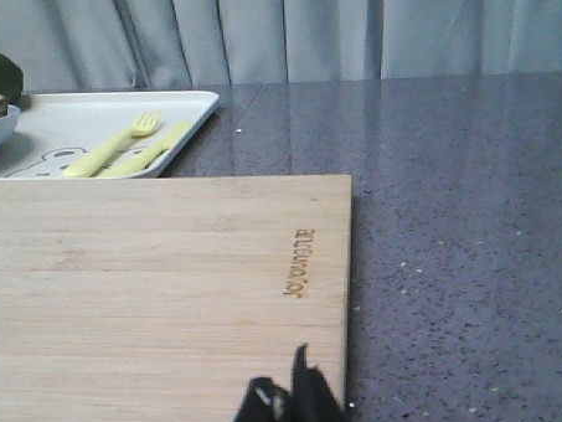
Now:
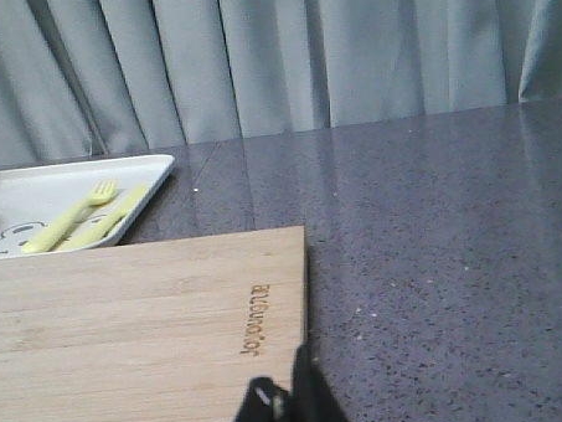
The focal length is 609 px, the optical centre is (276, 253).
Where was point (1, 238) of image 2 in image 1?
[43, 161]
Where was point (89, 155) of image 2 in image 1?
[132, 86]
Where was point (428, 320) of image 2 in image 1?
[476, 281]
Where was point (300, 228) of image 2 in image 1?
[348, 177]
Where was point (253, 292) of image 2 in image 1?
[298, 235]
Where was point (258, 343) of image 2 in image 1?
[301, 286]
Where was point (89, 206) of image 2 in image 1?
[131, 137]
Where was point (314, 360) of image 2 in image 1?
[355, 309]
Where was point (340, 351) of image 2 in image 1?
[383, 303]
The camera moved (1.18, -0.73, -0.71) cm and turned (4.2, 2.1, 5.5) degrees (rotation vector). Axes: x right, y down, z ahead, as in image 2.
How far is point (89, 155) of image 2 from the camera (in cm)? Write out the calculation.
In image 1: (132, 86)
Lens distortion: small
Corrected for the turn = (132, 86) rotated by (-4.2, -2.1, -5.5) degrees = (98, 147)
Disparity in x = 98 − 89 = 9 px, too small to triangulate
Estimated depth ≈ 77.2 cm
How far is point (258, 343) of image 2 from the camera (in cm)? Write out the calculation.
In image 1: (301, 286)
Lens distortion: small
Corrected for the turn = (301, 286) rotated by (-4.2, -2.1, -5.5) degrees = (284, 329)
Disparity in x = 284 − 258 = 26 px
Pixels from centre = 284 − 276 = 8 px
Depth = (focal length × move right − pixels from centre × move ahead) ÷ disparity = (609 × 1.18 − 8 × (-0.71)) ÷ 26 = (718.62 − (-5.68)) ÷ 26 = 724.3 ÷ 26 = 27.9 cm
